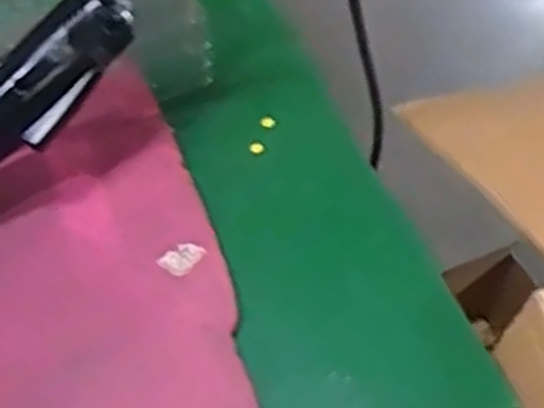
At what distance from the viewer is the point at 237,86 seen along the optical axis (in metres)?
0.546

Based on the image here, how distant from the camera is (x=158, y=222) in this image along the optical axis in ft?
1.556

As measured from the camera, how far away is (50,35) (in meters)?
0.434

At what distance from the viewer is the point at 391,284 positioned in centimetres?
48.0

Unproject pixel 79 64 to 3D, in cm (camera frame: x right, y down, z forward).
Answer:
(-9.6, -7.0, 43.8)

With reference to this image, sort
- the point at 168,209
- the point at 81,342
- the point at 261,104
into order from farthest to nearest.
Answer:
the point at 261,104
the point at 168,209
the point at 81,342

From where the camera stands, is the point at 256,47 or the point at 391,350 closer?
the point at 391,350

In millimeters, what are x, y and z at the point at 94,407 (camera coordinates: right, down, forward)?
(-84, 96, 414)

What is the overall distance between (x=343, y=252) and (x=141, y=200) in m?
0.114

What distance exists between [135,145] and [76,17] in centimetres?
9.5

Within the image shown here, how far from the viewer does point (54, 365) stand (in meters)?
0.425

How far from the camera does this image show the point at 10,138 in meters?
0.446

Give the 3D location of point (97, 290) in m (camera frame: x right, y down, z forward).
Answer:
(-0.090, 0.044, 0.451)

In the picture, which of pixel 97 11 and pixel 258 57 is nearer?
pixel 97 11

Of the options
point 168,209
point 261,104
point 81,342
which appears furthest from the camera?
point 261,104

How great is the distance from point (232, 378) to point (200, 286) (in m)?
0.054

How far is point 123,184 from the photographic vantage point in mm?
493

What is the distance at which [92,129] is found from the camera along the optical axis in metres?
0.505

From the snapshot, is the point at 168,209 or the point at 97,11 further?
the point at 168,209

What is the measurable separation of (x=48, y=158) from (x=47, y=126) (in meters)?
0.051

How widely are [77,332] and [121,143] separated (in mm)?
123

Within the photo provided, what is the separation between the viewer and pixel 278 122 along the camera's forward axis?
53.1 centimetres
